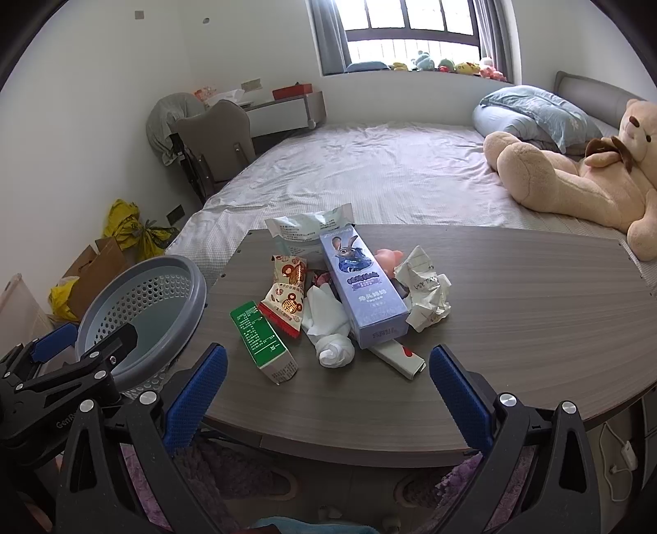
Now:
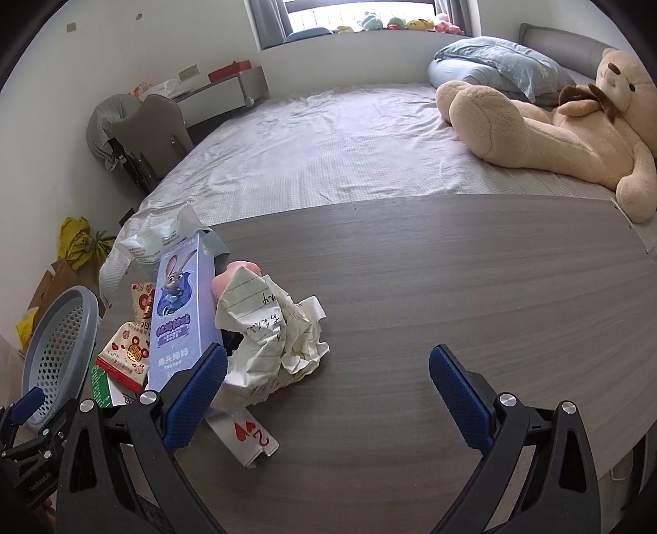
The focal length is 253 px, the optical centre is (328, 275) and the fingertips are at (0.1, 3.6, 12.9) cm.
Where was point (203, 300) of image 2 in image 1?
[379, 266]
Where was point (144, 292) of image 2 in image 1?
[289, 263]
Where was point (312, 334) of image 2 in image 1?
[444, 295]
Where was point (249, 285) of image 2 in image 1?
[422, 257]
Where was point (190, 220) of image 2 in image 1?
[345, 215]
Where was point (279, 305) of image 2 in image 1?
[434, 272]
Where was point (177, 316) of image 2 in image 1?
[364, 272]
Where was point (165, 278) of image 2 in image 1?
[336, 250]
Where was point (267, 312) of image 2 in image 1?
[432, 274]
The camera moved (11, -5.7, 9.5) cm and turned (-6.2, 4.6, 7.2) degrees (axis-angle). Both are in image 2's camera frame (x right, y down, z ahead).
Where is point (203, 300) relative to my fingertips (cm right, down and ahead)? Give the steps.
In image 1: (379, 266)
Lens distortion: small
With the camera's turn undone = (379, 266) rotated by (6.2, -4.6, -7.2) degrees = (355, 234)
Parallax in x = 355 - 203 = 152 px
Pixels from centre = 355 - 328 = 27 px
Depth = (focal length × move right - pixels from centre × move ahead) / parallax = (253 × 11 - 27 × 9.5) / 152 = (2783 - 256.5) / 152 = 2526.5 / 152 = 16.6 cm
Right of the camera ≈ -9.0 cm
Down from the camera ≈ 1.9 cm
From the fingertips = (right, down, depth) - fingertips = (-9.0, 1.9, 16.6) - (0.1, 3.6, 12.9) = (-9.1, -1.7, 3.7) cm
Between the fingers? no
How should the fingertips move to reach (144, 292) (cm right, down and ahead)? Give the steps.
In image 1: (289, 263)
Lens distortion: too large to triangulate
Estimated depth ≈ 20.5 cm
Right of the camera ≈ -18.6 cm
Down from the camera ≈ 1.8 cm
From the fingertips = (right, down, depth) - fingertips = (-18.6, 1.8, 20.5) - (0.1, 3.6, 12.9) = (-18.7, -1.8, 7.6) cm
Between the fingers? no
